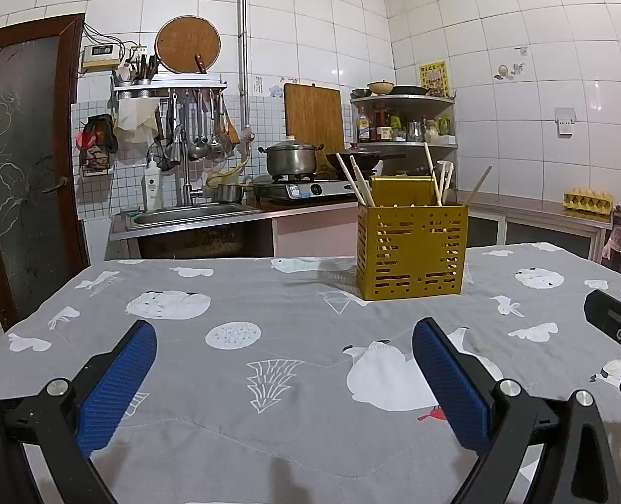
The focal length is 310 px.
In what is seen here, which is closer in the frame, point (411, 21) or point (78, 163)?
point (78, 163)

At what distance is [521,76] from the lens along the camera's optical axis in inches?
54.99

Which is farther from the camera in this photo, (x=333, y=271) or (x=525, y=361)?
(x=333, y=271)

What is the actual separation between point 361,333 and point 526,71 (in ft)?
6.70

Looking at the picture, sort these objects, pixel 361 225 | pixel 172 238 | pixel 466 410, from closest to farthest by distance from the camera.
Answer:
pixel 466 410 → pixel 361 225 → pixel 172 238

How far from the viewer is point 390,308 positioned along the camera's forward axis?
15.48 inches

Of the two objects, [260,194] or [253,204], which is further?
[260,194]

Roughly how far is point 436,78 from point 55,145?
247.9cm

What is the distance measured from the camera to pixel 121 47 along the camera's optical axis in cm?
110.4

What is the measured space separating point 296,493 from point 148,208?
1.50m

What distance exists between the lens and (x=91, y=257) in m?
1.31

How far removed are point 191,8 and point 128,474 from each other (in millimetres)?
1968

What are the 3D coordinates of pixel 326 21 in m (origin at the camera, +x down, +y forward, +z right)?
(-1.617, 1.775, 0.154)

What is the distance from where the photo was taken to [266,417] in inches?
8.41

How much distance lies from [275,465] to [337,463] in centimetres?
4.0

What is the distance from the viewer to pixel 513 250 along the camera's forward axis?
58.5cm

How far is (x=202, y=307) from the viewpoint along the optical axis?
1.291 feet

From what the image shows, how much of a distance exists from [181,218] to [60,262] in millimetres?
801

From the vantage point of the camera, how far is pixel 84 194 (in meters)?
1.23

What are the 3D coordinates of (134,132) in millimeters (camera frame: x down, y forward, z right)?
(-540, 1176, -791)

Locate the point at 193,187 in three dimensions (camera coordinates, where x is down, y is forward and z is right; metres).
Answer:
(-0.327, 1.494, -0.593)

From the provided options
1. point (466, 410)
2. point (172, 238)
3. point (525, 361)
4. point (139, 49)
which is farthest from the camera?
point (139, 49)

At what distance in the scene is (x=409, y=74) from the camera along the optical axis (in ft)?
6.92
